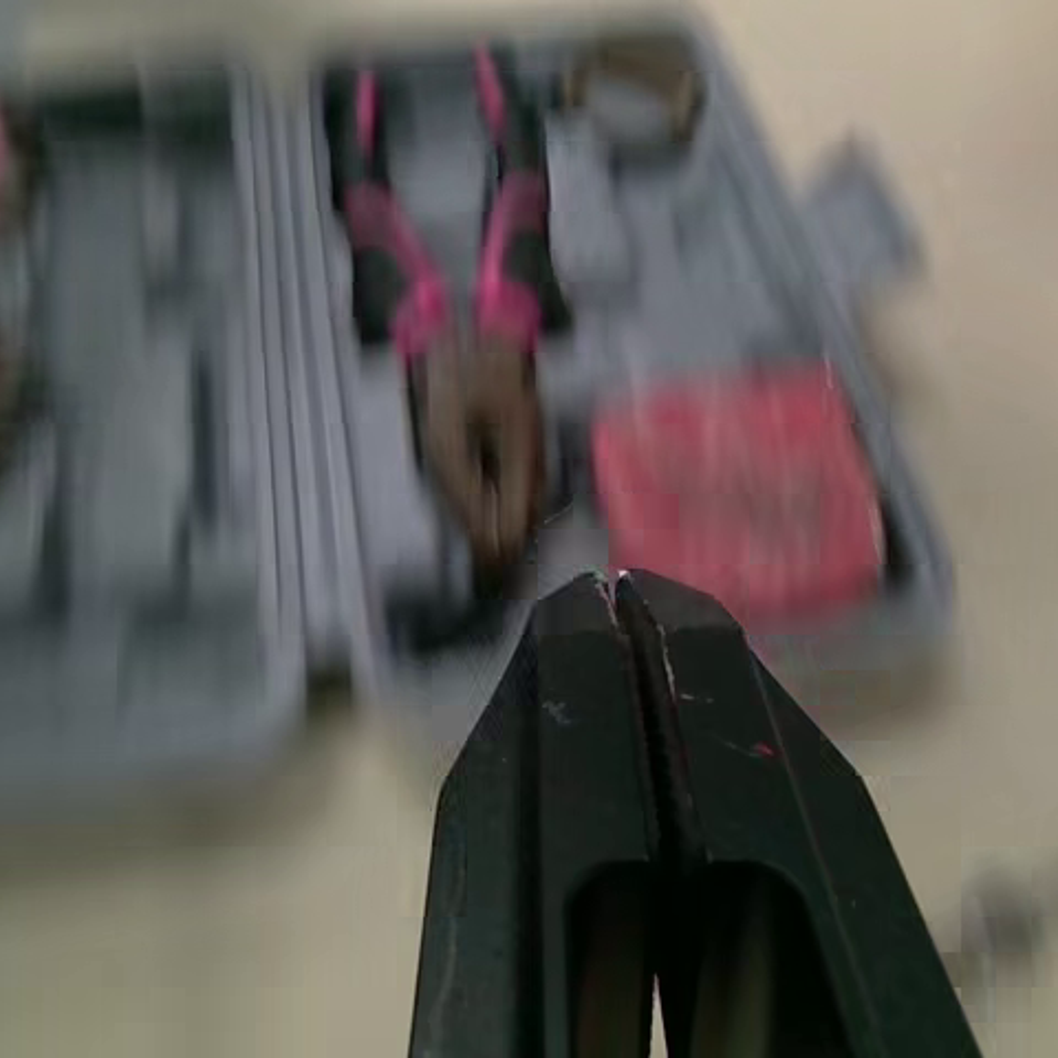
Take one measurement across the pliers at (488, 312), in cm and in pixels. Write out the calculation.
True span ≈ 4.9 cm
Edge pixels: (358, 331), (566, 302)
Apparent span = sqrt((566 - 358)^2 + (331 - 302)^2) = 210 px
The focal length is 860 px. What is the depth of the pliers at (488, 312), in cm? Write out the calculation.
Distance = focal length * true span / apparent span = 860 * 4.9 / 210 = 20.1 cm
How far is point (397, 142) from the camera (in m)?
0.236
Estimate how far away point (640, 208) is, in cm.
22.7
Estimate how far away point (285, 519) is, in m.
0.170
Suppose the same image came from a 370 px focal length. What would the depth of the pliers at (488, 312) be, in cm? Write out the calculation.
Distance = focal length * true span / apparent span = 370 * 4.9 / 210 = 8.6 cm
